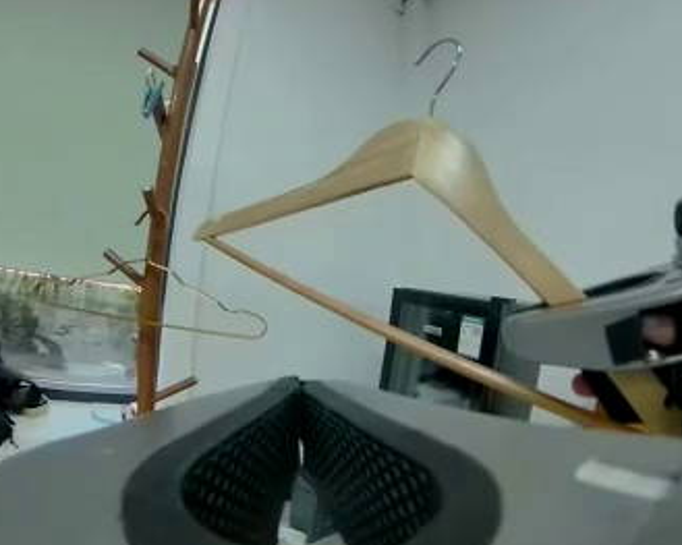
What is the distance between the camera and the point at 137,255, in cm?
103 cm.
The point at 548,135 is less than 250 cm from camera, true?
Yes.
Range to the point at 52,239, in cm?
84 cm.
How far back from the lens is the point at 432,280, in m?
1.41 m.
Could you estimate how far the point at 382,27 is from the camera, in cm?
137 cm.
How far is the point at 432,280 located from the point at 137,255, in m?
1.24 m.
